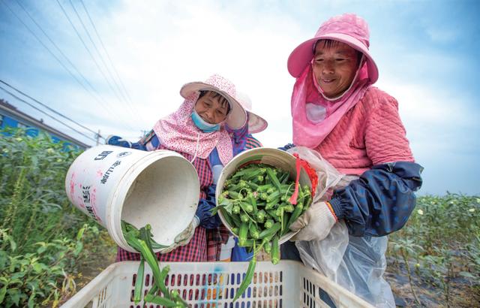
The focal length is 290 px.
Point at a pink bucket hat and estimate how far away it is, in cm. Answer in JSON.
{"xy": [339, 33], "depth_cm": 91.7}
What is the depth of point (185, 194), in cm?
100.0
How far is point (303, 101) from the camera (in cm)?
109.0
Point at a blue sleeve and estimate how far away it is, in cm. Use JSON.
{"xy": [379, 199], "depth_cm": 76.9}
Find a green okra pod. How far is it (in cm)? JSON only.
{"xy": [247, 276], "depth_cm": 74.1}
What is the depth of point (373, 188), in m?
0.772
